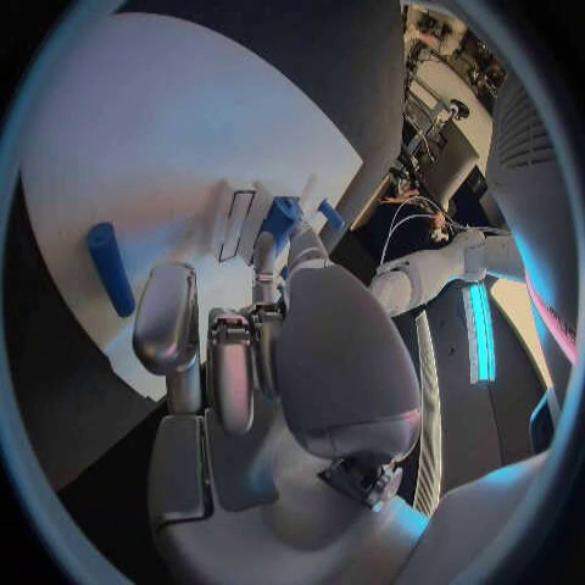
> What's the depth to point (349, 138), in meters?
Around 0.170 meters
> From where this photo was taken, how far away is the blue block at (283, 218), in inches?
Around 5.0 inches
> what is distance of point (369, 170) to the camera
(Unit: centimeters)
Around 32.6 centimeters
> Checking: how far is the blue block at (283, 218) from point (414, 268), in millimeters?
Around 381 millimeters
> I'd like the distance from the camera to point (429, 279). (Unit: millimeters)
Around 322 millimeters
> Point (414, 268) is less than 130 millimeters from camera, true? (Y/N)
N
